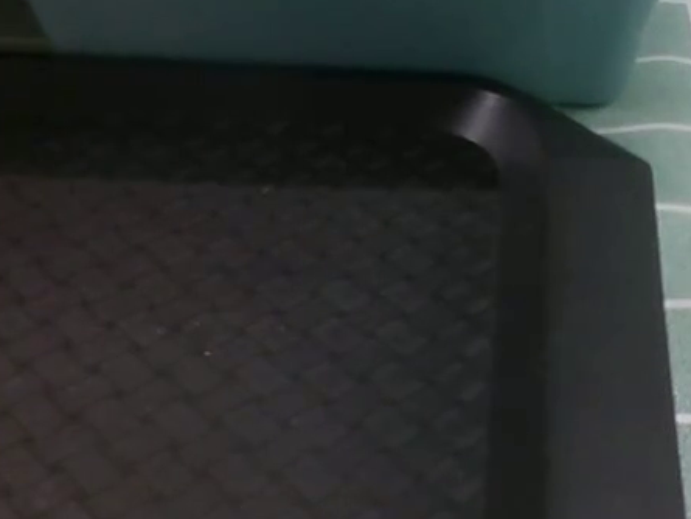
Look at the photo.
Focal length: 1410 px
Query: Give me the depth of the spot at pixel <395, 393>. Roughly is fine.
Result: 32 centimeters.
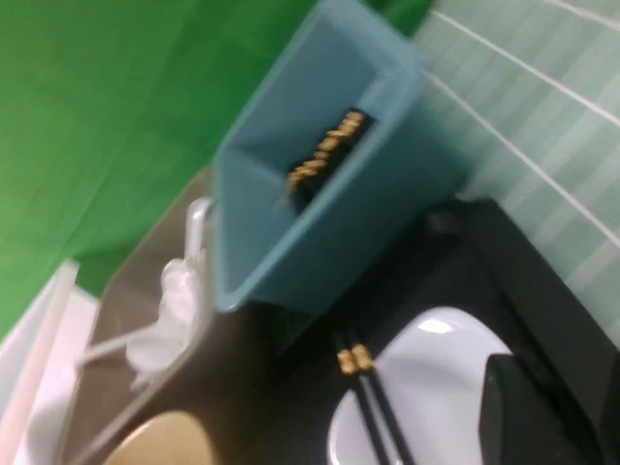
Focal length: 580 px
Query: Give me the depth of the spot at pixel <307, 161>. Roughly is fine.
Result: 61 centimeters.
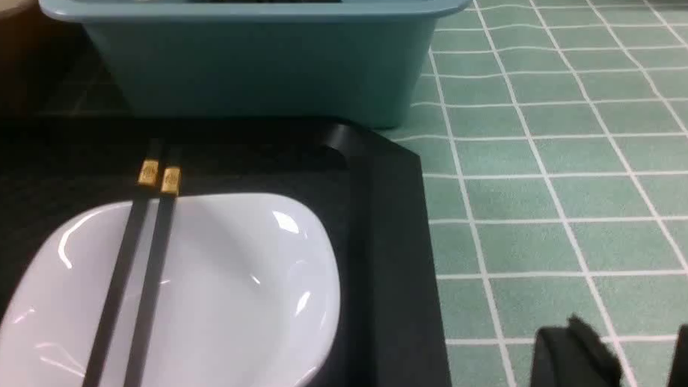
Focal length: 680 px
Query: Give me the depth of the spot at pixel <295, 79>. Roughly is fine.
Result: 39 centimeters.
